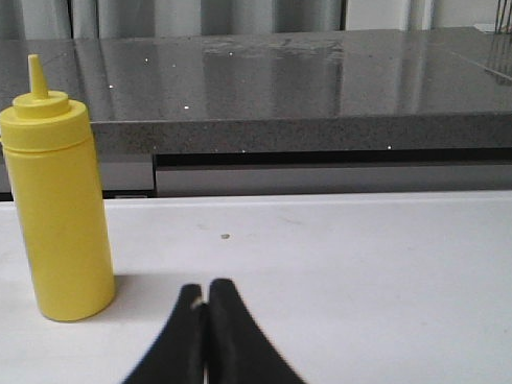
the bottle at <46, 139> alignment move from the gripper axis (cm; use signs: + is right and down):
-11.1, 2.4
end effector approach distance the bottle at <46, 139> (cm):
23.0
